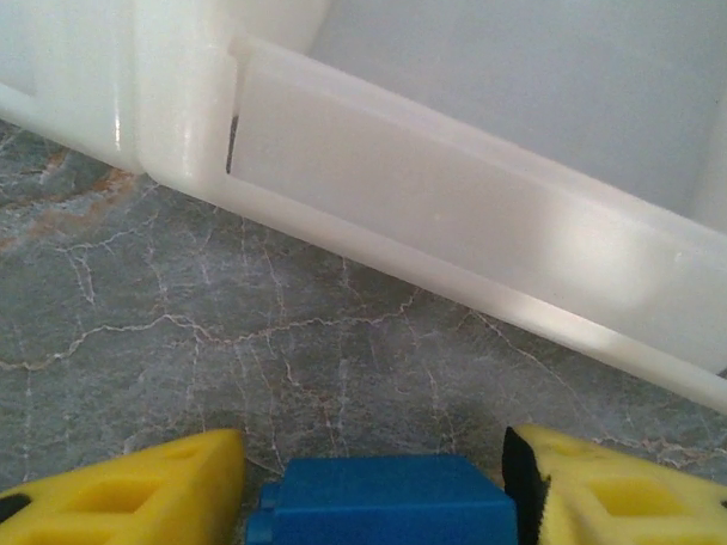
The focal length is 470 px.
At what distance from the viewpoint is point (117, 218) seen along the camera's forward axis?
0.347 feet

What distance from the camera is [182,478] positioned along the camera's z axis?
2.79 inches

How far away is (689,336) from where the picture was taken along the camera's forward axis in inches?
2.91

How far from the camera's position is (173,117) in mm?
69

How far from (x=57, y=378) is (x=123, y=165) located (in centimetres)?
5.2

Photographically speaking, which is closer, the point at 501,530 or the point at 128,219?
the point at 501,530

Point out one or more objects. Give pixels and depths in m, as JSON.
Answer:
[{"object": "blue lego", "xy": [383, 509], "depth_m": 0.072}]

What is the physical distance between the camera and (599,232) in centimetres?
6.8

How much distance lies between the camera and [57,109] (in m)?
0.073

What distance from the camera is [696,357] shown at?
76mm

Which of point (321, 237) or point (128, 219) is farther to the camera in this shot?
point (128, 219)

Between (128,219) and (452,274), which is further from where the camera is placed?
(128,219)

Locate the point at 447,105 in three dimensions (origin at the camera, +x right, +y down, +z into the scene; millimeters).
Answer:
(20, -40, 113)

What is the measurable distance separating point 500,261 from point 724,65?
100 mm

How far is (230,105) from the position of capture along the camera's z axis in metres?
0.067

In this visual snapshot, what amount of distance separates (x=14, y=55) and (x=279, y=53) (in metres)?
0.041

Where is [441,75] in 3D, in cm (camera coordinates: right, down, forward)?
(1.9, -4.8, 11.4)

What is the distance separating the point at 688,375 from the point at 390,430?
0.190 ft
